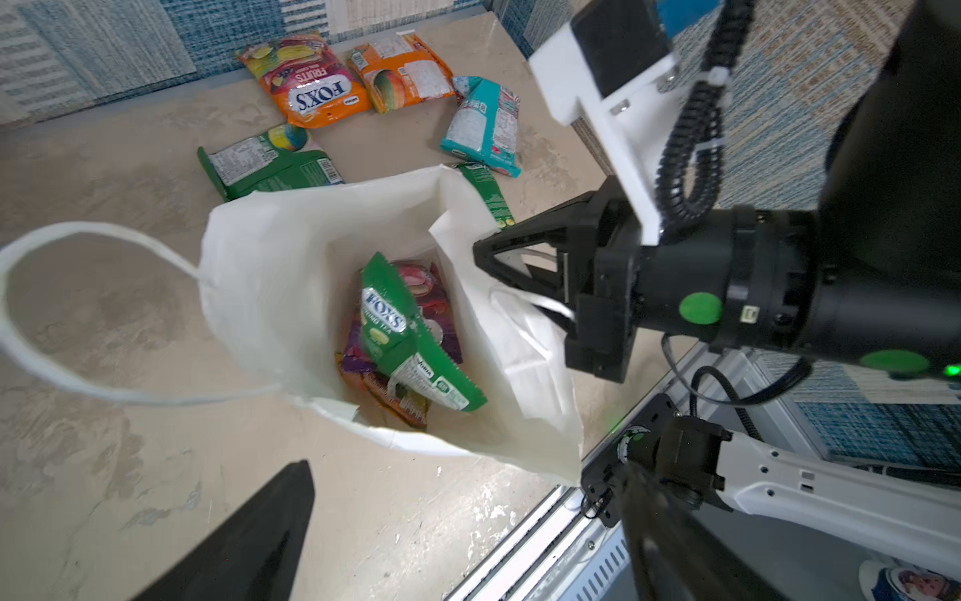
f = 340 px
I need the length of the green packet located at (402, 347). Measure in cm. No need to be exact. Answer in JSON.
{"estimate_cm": 11}
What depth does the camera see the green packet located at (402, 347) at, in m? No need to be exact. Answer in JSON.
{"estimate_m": 0.25}
